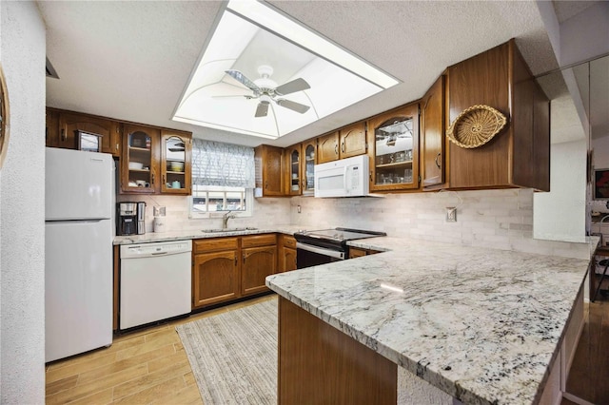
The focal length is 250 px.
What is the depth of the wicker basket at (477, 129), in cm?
149.6
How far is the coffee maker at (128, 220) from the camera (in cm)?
269.3
